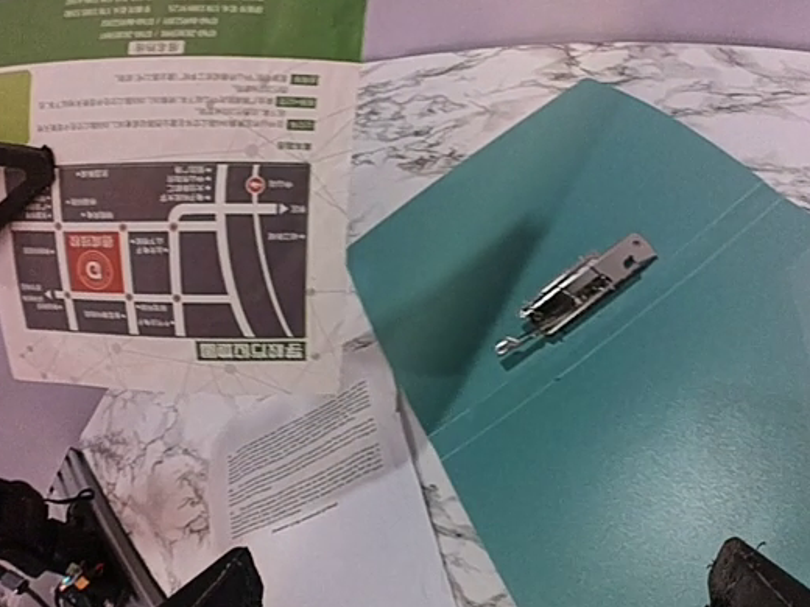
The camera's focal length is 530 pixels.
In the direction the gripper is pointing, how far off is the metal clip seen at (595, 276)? 27.2 cm.
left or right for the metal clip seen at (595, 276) Right.
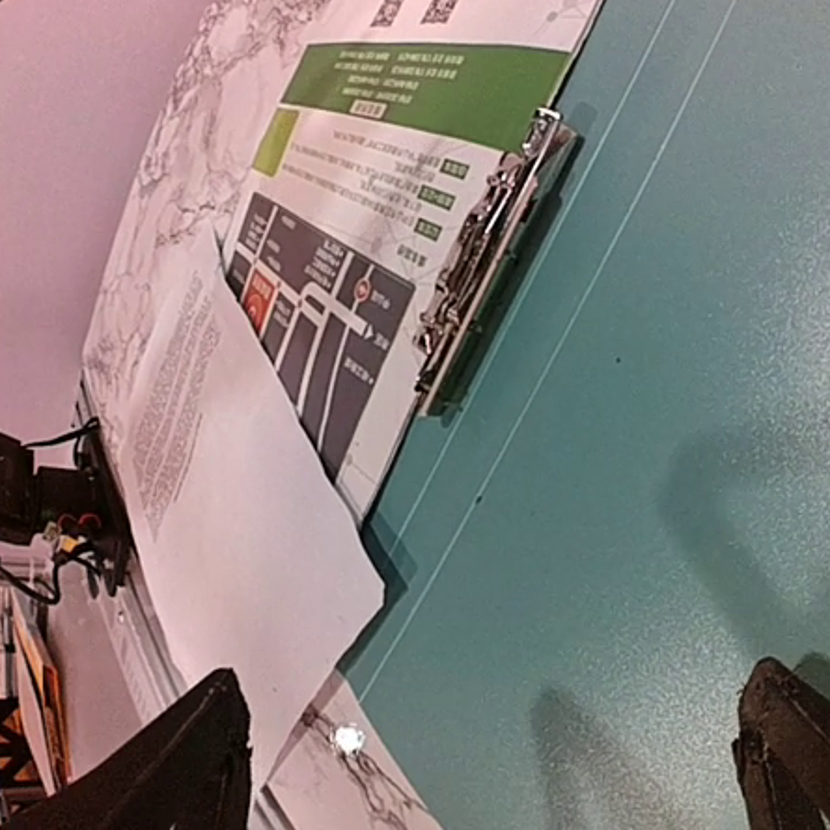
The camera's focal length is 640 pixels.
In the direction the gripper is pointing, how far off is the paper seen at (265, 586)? 12.9 cm.
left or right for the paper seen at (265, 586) Left.
